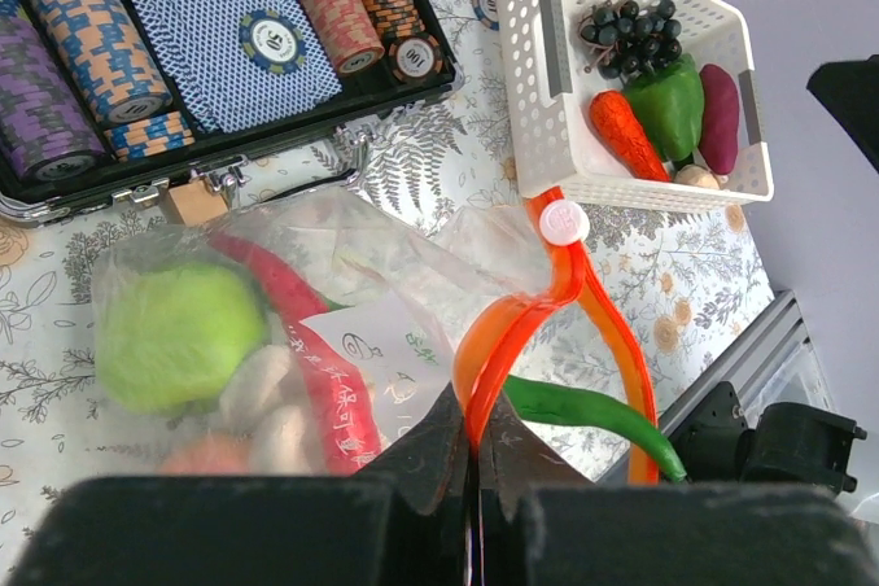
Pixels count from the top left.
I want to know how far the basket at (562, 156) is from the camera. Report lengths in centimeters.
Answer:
From the viewpoint of this photo, the basket at (562, 156) is 42.6 centimeters away.
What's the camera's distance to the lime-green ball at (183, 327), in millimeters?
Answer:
Relative to the camera, the lime-green ball at (183, 327) sits at a depth of 257 millimeters.
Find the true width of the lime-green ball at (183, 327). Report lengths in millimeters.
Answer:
In reality, the lime-green ball at (183, 327) is 78 millimeters wide.
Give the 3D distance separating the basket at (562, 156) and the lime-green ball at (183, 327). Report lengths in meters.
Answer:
distance from the basket at (562, 156) to the lime-green ball at (183, 327) is roughly 0.291 meters
